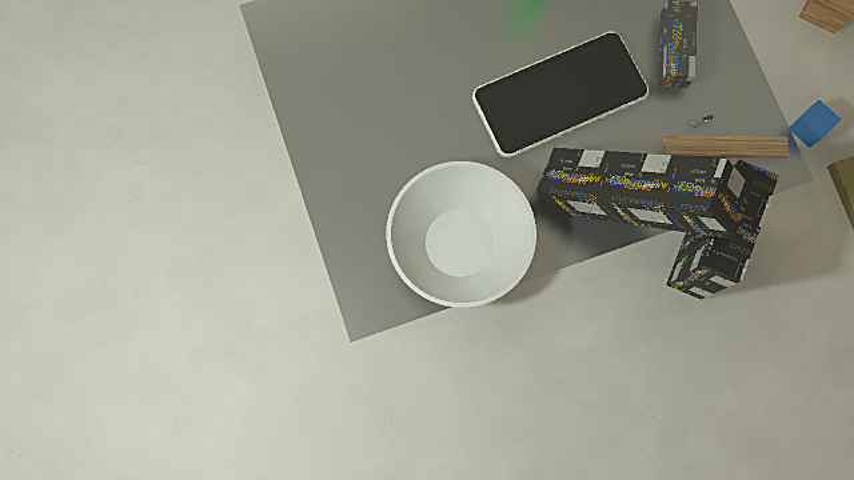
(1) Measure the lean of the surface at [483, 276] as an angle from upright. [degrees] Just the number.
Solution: 40
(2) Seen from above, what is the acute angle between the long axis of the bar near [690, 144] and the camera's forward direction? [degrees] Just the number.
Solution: 87
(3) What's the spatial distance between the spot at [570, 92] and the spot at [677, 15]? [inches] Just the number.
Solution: 5
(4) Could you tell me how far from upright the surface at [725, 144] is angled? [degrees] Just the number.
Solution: 90
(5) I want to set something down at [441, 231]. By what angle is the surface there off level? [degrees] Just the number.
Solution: 0
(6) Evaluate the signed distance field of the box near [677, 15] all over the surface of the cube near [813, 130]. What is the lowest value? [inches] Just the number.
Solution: 4
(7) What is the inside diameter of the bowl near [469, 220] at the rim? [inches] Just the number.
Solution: 5
